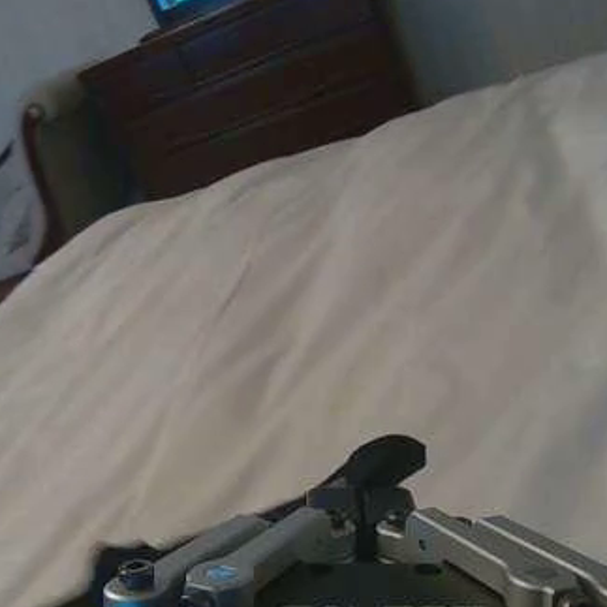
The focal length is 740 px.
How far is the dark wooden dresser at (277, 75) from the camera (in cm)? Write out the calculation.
Real size ≈ 110.9 cm
Endpoints: (118, 145), (390, 27)
Apparent size = √((390 − 118)² + (145 − 27)²) = 296 px
Depth = focal length × real size / apparent size = 740 × 110.9 / 296 = 277.2 cm
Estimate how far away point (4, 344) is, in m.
0.986
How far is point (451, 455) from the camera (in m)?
0.434
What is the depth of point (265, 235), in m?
0.923
